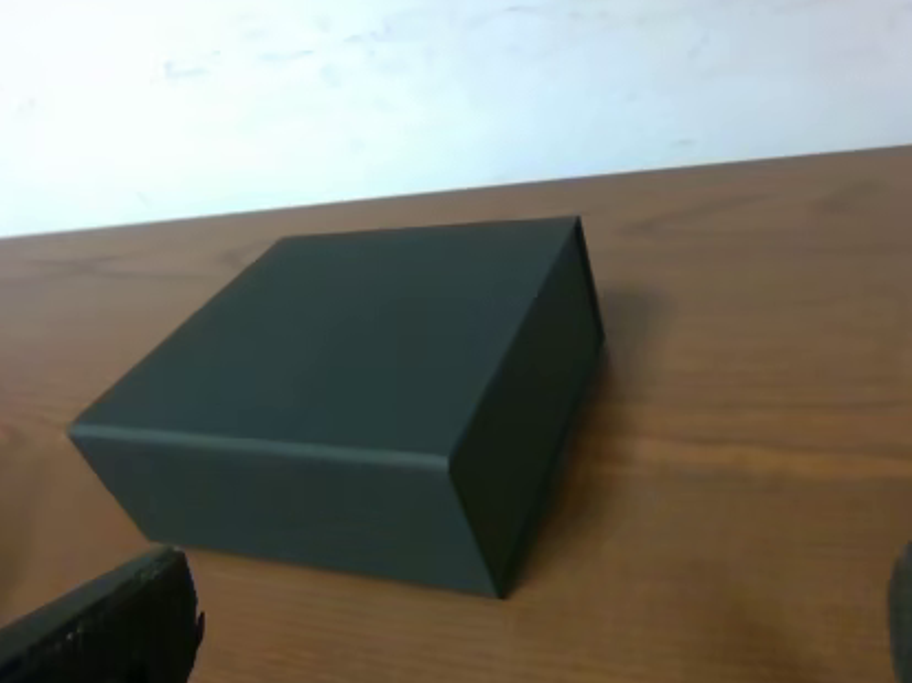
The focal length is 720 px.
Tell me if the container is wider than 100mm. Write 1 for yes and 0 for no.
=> 1
